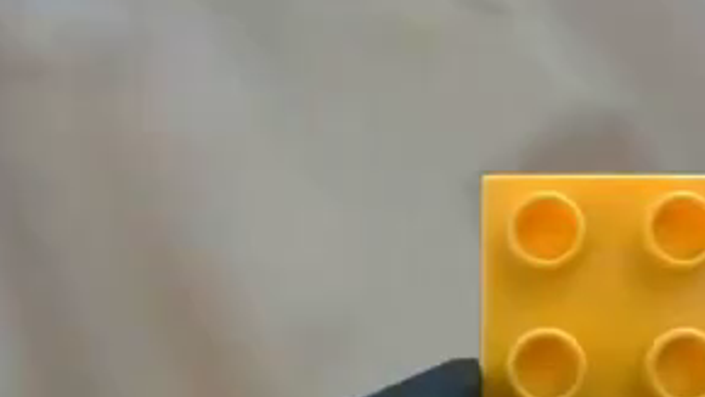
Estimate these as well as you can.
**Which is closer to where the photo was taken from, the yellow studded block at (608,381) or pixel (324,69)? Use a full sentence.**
Of the two, the yellow studded block at (608,381) and pixel (324,69), the one nearest the camera is the yellow studded block at (608,381).

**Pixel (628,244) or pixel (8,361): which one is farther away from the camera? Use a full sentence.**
In terms of distance to the camera, between pixel (628,244) and pixel (8,361) the larger belongs to pixel (8,361).

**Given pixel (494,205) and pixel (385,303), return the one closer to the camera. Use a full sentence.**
Of the two, pixel (494,205) and pixel (385,303), the one nearest the camera is pixel (494,205).

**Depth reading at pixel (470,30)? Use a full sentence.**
Relative to the camera, pixel (470,30) sits at a depth of 23.7 cm.

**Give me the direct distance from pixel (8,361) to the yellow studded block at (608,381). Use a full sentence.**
The vector from pixel (8,361) to the yellow studded block at (608,381) has a length of 24.2 cm.

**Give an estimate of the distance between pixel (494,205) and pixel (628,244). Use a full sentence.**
Between pixel (494,205) and pixel (628,244), the distance is 1.7 cm.

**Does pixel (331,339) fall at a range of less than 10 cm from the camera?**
no

